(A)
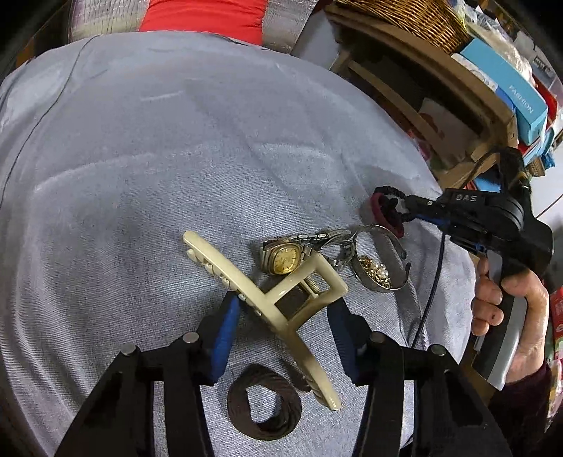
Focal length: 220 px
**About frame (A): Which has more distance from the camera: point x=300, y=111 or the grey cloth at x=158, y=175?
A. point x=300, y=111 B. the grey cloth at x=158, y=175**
A

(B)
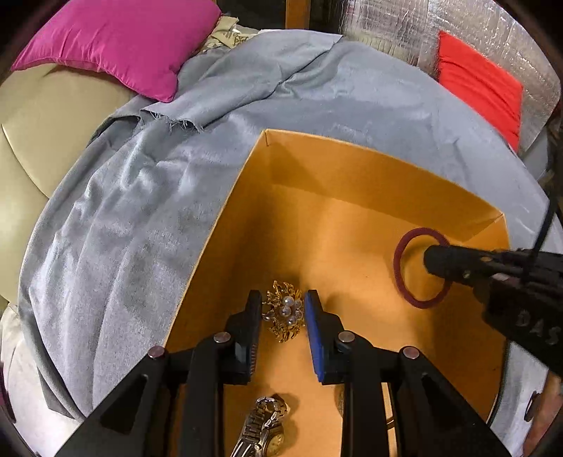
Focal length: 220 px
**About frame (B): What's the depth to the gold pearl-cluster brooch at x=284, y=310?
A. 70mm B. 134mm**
B

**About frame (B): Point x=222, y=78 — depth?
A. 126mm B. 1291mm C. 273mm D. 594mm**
C

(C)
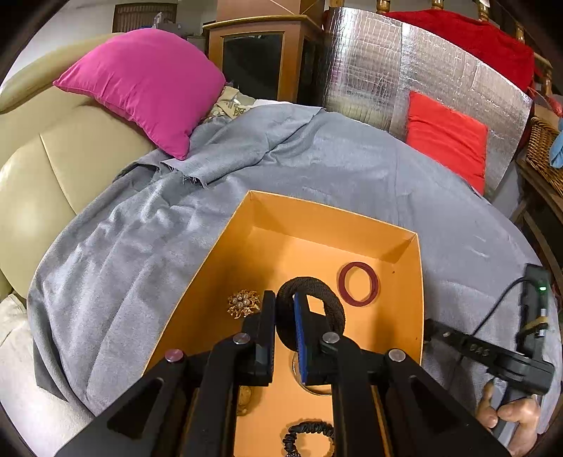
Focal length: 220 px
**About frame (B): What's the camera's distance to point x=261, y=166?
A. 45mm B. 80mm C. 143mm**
C

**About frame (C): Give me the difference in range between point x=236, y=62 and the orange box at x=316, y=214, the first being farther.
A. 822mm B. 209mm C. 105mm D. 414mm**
D

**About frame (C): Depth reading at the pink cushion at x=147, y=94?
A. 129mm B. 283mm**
B

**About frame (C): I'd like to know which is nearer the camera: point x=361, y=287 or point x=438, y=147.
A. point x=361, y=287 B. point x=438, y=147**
A

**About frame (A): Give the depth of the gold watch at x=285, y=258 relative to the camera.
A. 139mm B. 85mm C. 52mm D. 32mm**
A

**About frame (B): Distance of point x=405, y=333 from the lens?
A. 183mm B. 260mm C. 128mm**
C

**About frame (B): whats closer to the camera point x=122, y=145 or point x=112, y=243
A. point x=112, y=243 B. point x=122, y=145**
A

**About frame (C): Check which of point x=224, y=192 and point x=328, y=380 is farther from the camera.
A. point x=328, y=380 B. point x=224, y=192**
B

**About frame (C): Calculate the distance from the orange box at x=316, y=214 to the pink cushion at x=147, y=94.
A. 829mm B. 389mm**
B

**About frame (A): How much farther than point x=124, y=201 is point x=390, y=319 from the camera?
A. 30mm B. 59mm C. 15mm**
A

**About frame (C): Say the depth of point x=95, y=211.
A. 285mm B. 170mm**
A

